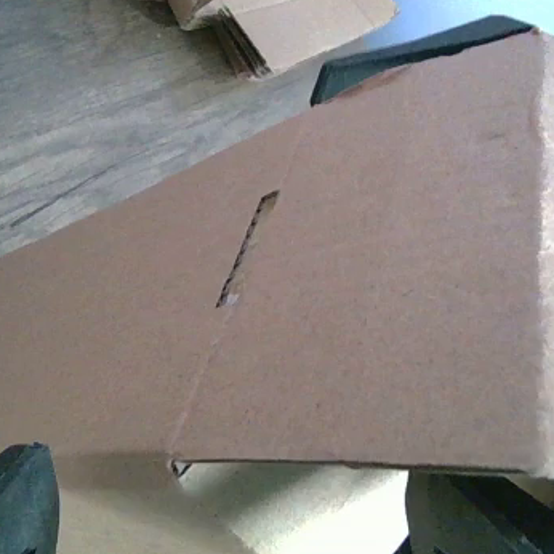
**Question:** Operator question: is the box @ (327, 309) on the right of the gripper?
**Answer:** Yes

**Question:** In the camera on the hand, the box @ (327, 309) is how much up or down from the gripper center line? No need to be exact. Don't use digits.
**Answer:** Up: one inch

